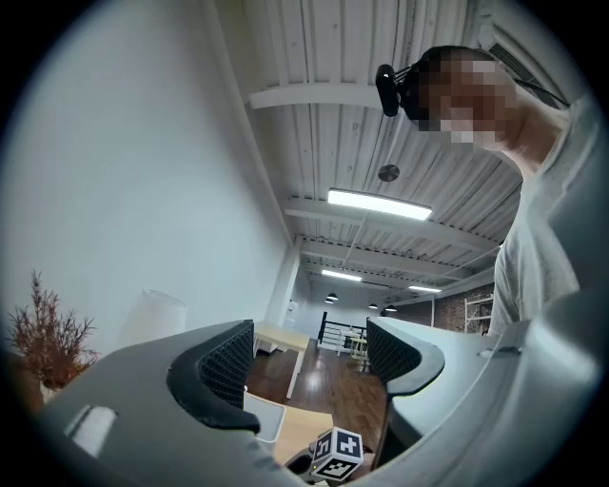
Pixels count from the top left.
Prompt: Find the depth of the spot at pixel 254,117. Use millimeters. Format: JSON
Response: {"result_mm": 1136}

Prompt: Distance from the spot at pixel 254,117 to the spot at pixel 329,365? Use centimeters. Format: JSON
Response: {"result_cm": 417}

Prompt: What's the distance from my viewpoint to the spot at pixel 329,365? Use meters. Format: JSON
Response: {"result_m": 2.44}

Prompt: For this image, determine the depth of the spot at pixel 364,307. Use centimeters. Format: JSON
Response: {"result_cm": 392}

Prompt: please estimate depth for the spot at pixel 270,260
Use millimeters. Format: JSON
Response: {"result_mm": 2421}

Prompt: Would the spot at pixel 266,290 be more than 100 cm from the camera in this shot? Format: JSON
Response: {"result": true}

